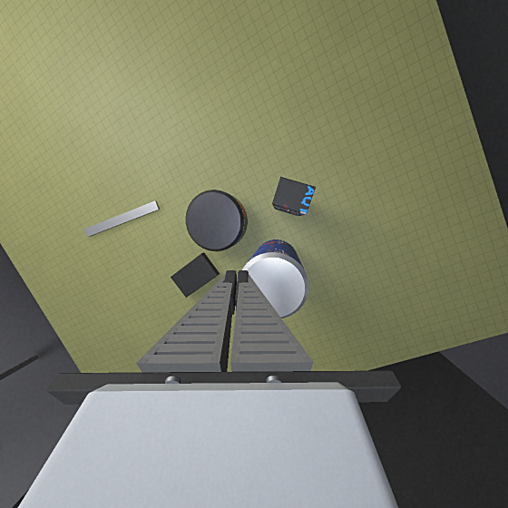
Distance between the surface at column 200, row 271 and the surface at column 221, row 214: 102mm
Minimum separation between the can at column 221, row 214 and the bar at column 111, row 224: 60mm
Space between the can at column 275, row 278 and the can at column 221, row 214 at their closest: 29mm
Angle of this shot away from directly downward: 13°
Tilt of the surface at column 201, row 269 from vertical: 90°
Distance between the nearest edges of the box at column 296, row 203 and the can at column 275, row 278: 40mm
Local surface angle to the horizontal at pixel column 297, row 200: 0°
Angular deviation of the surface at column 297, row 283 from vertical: 90°
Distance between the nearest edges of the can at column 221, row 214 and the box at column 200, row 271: 15mm
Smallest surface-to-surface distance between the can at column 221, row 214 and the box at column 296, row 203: 42mm
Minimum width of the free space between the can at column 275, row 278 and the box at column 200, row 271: 61mm
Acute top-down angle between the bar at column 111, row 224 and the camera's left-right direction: 18°
